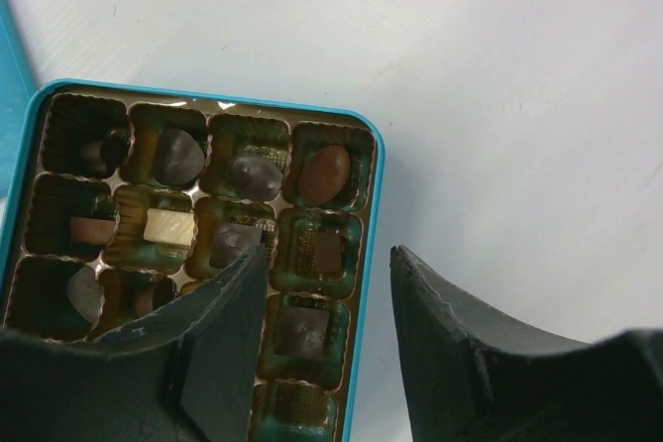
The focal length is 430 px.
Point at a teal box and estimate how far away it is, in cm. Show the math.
Location: (84, 112)
Edges: (0, 236), (368, 284)
Size in pixels = √((368 − 0)² + (284 − 236)²) = 371 px
Physical size ≈ 18.3 cm
Distance = focal length × physical size / size in pixels = 430 × 18.3 / 371 = 21.2 cm
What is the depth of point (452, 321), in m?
0.082
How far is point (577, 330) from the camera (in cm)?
24.6
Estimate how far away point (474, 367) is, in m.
0.061
